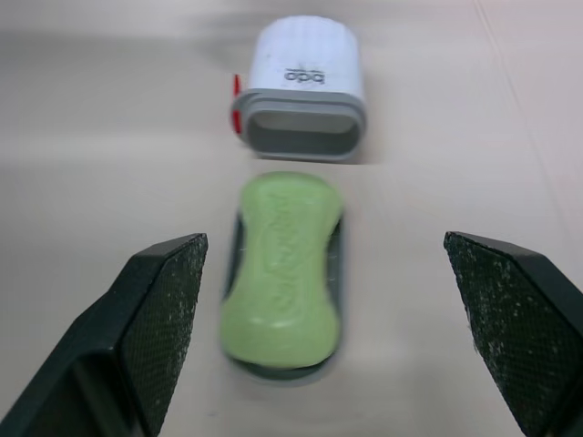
- How far from the camera would you say the surface at (322, 186) is? Use cm. Write numbers in words.
- sixteen centimetres
- The soap at (281, 269) is how far from the camera? Use cm. Write numbers in words.
- fourteen centimetres
- Length of the straight line joining the soap at (281, 269) and the cover at (306, 86)? Use cm. Write numbers in words.
- nine centimetres
